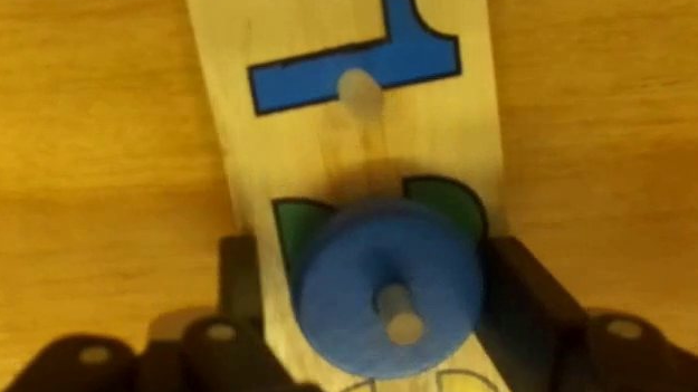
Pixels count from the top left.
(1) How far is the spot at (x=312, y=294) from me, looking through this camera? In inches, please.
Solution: approx. 6 in
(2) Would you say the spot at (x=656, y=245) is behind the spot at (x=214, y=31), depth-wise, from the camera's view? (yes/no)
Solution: yes
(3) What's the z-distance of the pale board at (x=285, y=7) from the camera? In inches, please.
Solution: approx. 6 in
